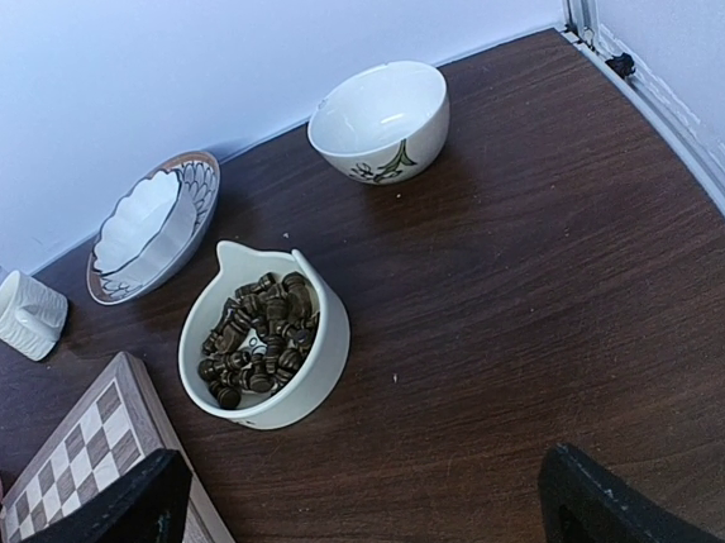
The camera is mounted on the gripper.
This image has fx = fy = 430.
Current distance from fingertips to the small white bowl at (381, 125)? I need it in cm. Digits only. 32.2
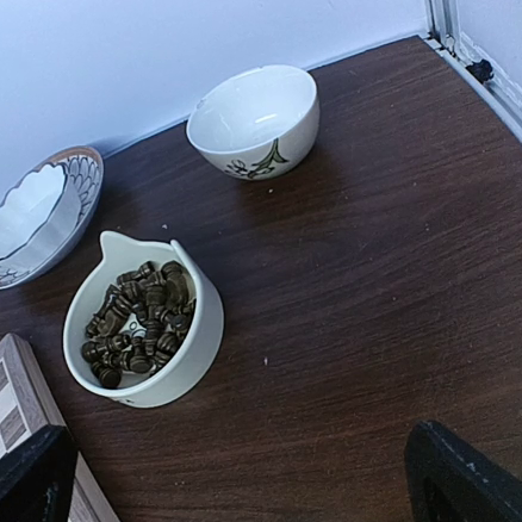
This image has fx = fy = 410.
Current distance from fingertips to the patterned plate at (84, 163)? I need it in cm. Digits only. 41.7
